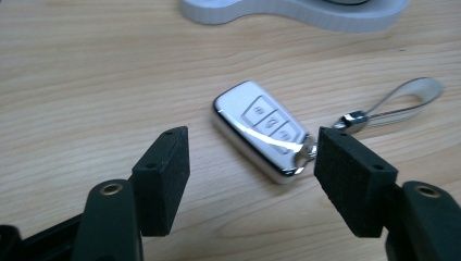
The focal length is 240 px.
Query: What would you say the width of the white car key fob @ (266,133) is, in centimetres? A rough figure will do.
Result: Somewhere near 4 centimetres.
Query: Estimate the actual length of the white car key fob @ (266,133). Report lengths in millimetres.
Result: Estimated 65 millimetres.
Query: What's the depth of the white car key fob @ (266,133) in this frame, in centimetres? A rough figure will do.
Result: 14 centimetres or so.
